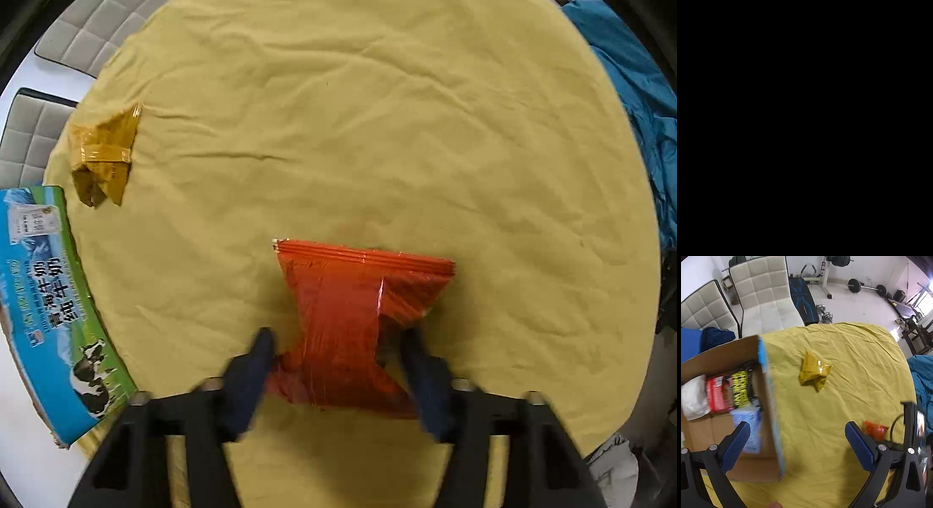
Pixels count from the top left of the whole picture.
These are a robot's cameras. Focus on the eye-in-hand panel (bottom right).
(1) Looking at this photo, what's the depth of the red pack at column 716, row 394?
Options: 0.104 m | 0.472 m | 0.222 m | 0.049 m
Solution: 0.222 m
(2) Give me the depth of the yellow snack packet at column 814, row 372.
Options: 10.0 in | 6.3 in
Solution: 10.0 in
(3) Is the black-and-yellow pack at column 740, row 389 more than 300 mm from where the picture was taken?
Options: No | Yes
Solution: No
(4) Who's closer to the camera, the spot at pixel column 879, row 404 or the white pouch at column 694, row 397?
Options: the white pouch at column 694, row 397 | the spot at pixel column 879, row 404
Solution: the white pouch at column 694, row 397
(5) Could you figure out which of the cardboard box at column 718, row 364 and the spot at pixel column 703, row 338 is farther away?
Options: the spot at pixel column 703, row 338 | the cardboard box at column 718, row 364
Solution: the spot at pixel column 703, row 338
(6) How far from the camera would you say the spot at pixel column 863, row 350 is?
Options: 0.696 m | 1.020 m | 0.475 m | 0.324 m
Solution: 0.324 m
